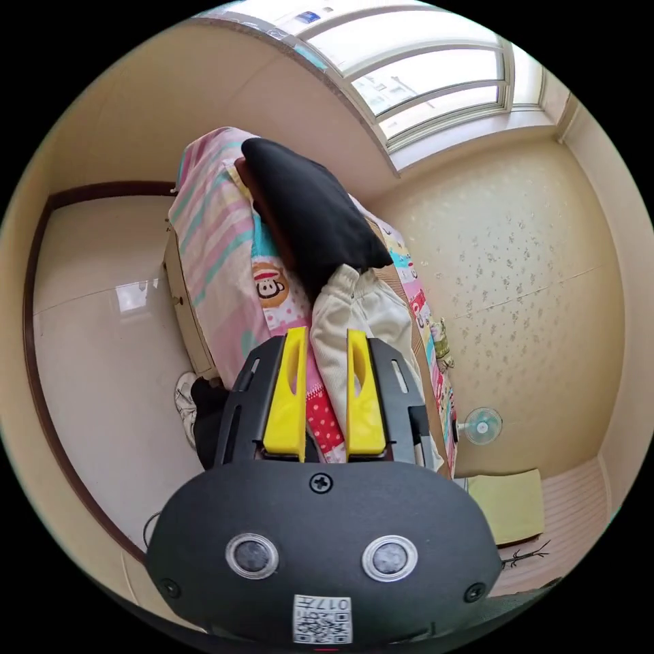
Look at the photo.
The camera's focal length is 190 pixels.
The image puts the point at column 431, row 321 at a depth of 1.71 m.
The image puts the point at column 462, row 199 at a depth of 1.32 m.
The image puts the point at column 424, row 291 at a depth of 1.79 m.
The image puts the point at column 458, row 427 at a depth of 1.67 m.
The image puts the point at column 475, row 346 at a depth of 1.62 m.
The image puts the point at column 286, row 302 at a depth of 0.34 m.
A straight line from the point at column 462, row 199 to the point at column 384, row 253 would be 1.75 m long.
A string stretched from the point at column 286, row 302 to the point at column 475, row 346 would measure 2.02 m.
